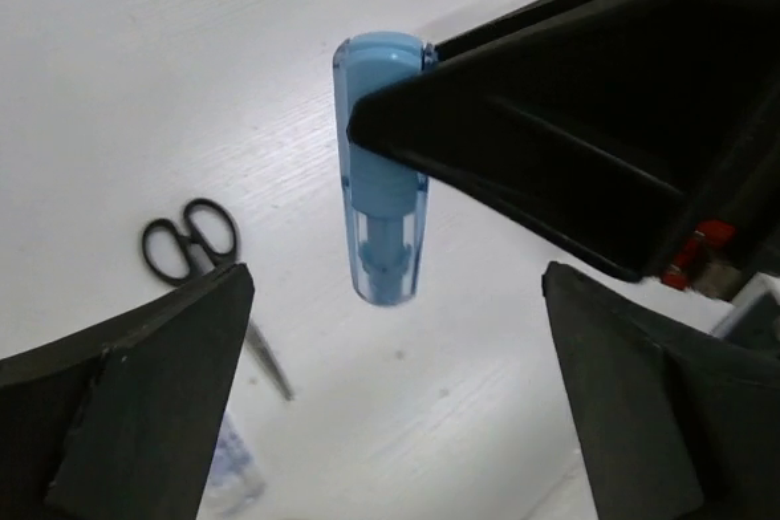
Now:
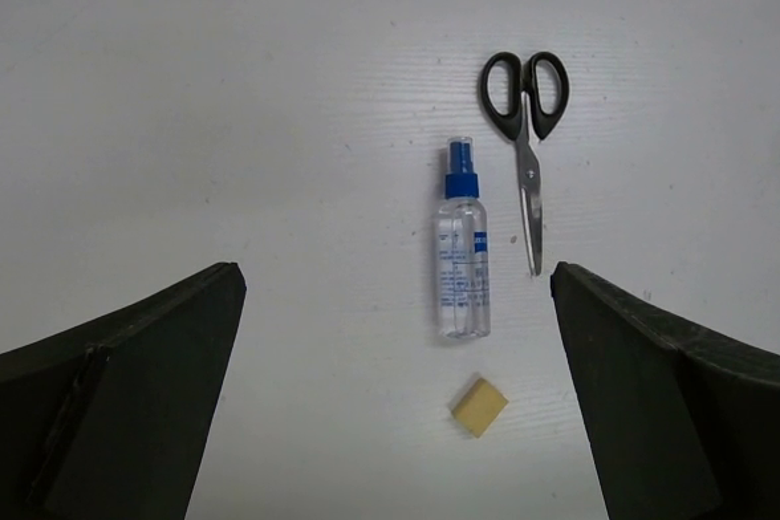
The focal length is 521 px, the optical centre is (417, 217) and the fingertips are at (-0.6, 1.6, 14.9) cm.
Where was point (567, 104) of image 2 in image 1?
[239, 235]
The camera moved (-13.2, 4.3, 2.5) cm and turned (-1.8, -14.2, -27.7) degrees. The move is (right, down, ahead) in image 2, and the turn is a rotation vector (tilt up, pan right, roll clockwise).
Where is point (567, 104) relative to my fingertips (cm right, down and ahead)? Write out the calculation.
Same point in image 1: (239, 235)
Lens distortion: small
Without the rotation = (239, 235) rotated by (1.8, 14.2, 27.7) degrees = (385, 168)
Shift in x = 385 - 567 = -182 px
Pixels from centre = 385 - 417 = -32 px
Depth = (focal length · move right - pixels from centre · move ahead) / shift = (521 · (-13.2) - (-32) · 2.5) / (-182) = (-6877.2 - (-80)) / (-182) = -6797.2 / (-182) = 37.3 cm
Right of the camera = (x - centre x) · depth / focal length = (567 - 417) · 37.3 / 521 = 10.7 cm
Down from the camera = (y - centre y) · depth / focal length = (104 - 217) · 37.3 / 521 = -8.1 cm
Offset = (right, down, depth) - fingertips = (10.7, -8.1, 37.3) - (-0.6, 1.6, 14.9) = (11.3, -9.7, 22.4) cm
Between the fingers? no
